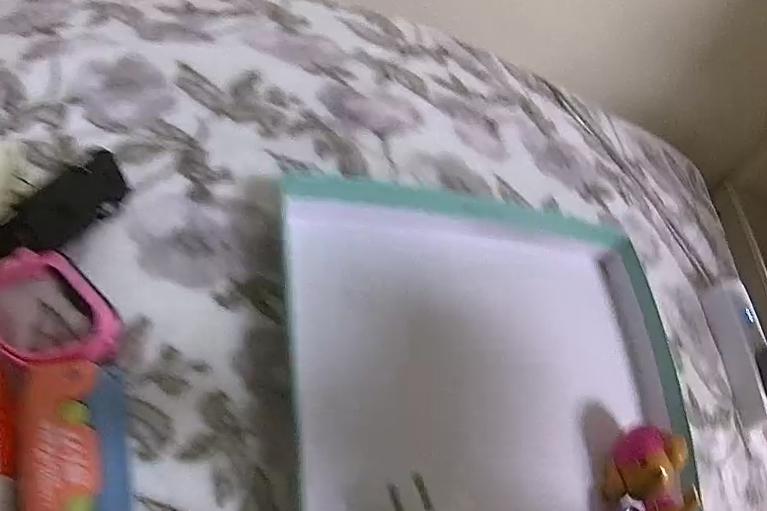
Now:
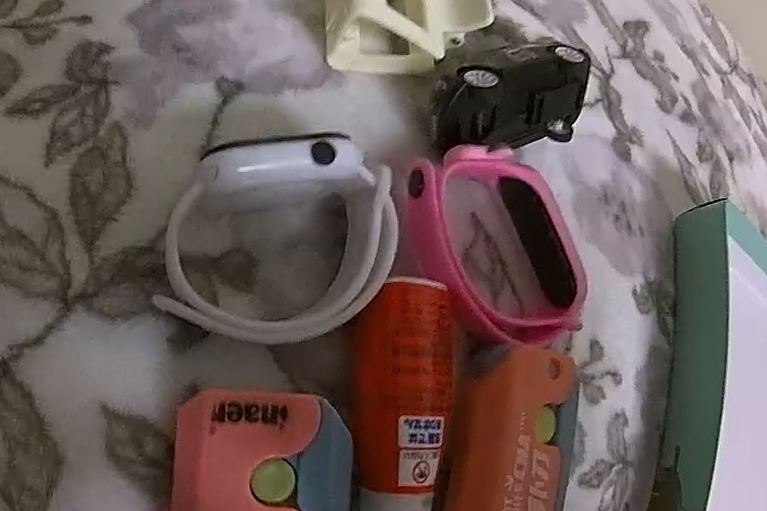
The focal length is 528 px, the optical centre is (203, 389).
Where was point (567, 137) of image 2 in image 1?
[118, 212]
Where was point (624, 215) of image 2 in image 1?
[200, 243]
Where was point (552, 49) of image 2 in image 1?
[73, 166]
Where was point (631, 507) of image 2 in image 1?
[266, 468]
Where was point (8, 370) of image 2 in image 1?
out of view
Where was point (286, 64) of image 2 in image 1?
out of view
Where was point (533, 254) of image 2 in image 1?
[80, 307]
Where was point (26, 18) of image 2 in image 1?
out of view
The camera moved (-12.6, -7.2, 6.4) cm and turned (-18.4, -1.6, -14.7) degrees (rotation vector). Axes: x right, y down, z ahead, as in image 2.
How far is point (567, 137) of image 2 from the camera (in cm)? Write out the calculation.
Match in image 1: (118, 212)
Lens distortion: too large to triangulate
Estimated depth ≈ 13.1 cm
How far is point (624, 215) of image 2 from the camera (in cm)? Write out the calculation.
Match in image 1: (200, 243)
Lens distortion: too large to triangulate
Estimated depth ≈ 14.2 cm
